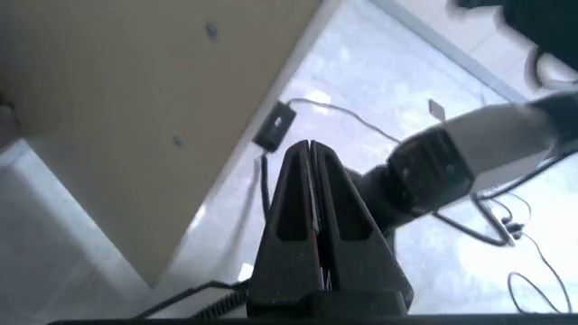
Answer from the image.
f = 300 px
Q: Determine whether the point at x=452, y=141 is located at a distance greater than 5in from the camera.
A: yes
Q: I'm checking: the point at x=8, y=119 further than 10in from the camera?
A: yes
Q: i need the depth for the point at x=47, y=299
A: 21.8in
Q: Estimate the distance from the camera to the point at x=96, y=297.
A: 23.4in
